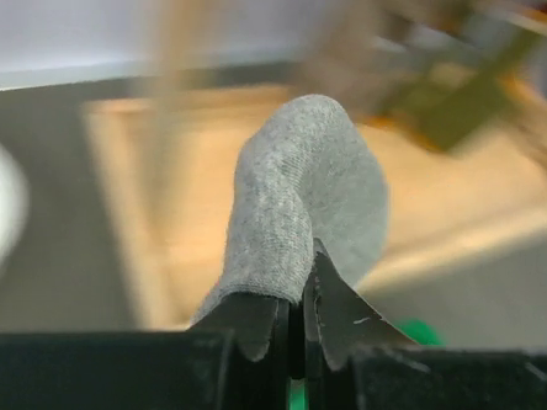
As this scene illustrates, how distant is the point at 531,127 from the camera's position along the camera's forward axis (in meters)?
0.614

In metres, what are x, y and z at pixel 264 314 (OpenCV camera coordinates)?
(-0.002, 0.020, 0.089)

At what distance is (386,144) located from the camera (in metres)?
0.583

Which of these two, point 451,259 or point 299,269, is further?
point 451,259

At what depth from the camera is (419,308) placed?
1.591 ft

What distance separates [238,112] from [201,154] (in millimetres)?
65

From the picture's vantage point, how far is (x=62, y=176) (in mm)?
457

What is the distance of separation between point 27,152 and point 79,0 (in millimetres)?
158

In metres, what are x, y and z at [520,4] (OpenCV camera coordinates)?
(0.233, -0.189, 0.434)

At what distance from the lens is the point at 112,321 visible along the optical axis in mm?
403

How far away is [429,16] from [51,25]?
0.380 meters

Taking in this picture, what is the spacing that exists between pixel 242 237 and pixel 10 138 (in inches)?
17.21

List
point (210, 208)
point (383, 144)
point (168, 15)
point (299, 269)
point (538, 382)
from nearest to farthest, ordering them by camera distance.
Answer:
point (538, 382), point (299, 269), point (168, 15), point (210, 208), point (383, 144)

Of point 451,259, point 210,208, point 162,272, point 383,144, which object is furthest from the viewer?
point 383,144

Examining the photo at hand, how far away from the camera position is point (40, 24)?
1.575ft

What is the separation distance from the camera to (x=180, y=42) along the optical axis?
9.28 inches

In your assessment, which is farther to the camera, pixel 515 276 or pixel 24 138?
pixel 515 276

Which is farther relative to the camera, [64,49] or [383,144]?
[383,144]

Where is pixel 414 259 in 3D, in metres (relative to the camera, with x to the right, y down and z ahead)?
(0.138, 0.053, 0.468)

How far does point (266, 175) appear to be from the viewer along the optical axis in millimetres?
117

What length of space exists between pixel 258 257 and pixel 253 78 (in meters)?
0.522

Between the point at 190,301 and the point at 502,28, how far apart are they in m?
0.396

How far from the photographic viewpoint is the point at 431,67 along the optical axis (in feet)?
1.705
